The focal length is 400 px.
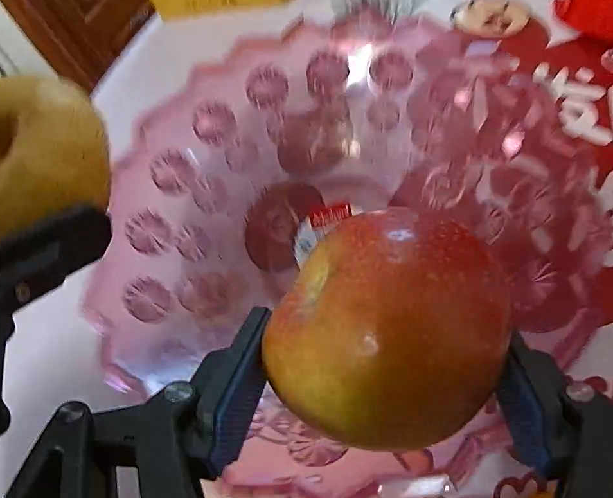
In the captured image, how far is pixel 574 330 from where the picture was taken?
124 mm

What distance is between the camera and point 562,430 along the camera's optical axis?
62mm

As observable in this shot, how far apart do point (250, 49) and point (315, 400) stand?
23.2 cm

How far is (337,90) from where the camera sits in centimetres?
24.5

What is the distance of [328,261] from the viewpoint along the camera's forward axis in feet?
0.315

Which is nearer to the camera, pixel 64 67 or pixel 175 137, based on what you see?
pixel 175 137

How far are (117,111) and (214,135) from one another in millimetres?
192

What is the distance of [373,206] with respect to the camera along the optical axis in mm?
241

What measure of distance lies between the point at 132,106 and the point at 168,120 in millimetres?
160

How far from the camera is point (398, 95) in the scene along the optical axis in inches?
9.06

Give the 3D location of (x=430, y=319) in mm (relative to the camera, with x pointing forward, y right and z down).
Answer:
(78, 25, 15)

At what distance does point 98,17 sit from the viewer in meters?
0.967

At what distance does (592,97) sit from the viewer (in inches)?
8.89

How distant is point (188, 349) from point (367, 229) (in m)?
0.149

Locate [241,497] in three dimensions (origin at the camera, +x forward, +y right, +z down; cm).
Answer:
(13.7, -3.1, 10.2)

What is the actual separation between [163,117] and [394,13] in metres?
0.221

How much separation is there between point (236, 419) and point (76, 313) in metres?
0.266

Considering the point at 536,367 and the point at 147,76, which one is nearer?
the point at 536,367

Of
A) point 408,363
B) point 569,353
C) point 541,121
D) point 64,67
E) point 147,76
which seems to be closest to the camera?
point 408,363

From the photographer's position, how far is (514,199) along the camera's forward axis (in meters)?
0.182

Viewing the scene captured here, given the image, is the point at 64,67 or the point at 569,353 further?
the point at 64,67

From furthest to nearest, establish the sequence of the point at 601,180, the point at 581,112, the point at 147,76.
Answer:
the point at 147,76 → the point at 581,112 → the point at 601,180

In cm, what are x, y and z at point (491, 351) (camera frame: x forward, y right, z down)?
(8.2, 4.2, 2.5)
